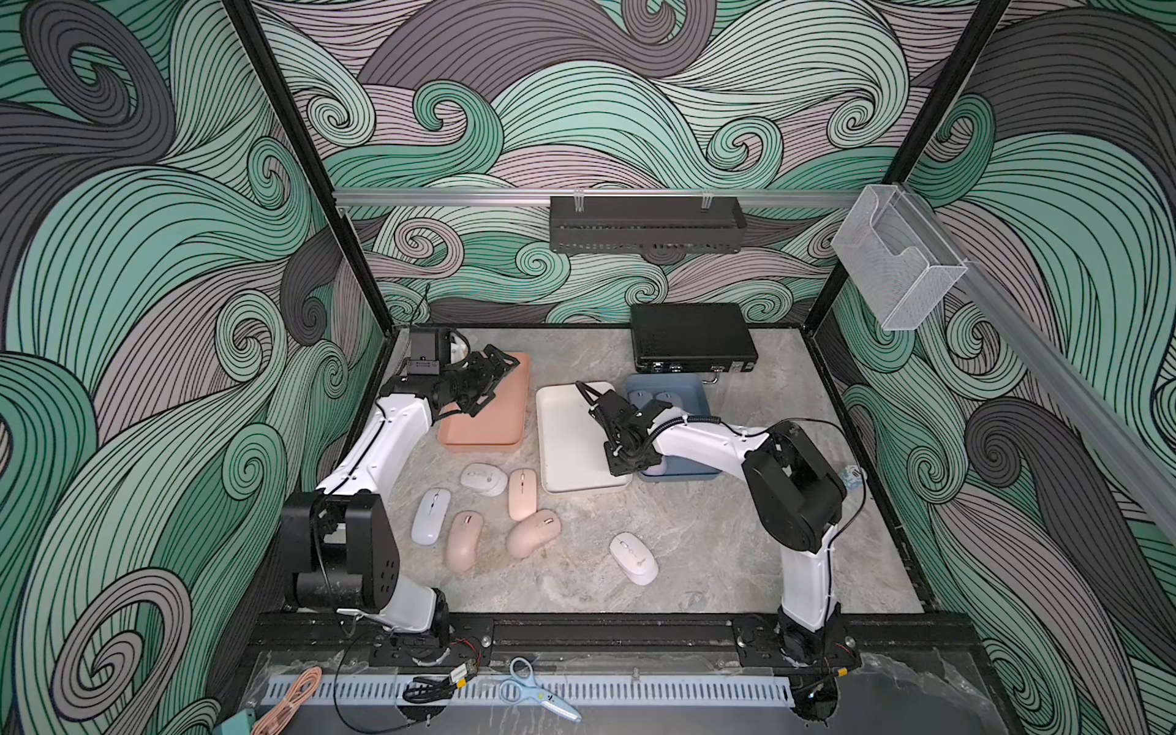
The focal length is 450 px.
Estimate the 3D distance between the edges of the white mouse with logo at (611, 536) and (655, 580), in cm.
10.7
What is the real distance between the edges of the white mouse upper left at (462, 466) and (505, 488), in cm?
11.0
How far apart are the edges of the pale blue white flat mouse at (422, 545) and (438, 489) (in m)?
0.106
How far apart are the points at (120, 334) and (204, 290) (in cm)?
14.5
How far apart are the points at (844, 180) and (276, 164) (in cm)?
115.0
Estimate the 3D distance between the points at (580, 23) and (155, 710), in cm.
118.3
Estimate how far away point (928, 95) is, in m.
0.826
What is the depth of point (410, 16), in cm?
75.0
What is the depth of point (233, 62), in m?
0.733
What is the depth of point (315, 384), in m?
0.952
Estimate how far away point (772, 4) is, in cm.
73.4
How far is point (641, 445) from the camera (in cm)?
69.2
